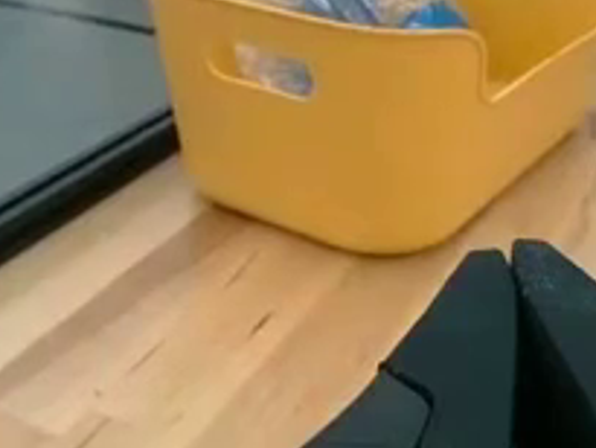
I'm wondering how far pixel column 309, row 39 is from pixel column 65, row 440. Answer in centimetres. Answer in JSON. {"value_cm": 18}
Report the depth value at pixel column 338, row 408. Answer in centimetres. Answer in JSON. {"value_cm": 36}
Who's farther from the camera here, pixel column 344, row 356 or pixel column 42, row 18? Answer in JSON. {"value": "pixel column 42, row 18"}
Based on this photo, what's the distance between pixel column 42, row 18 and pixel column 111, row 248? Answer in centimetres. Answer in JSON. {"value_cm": 349}
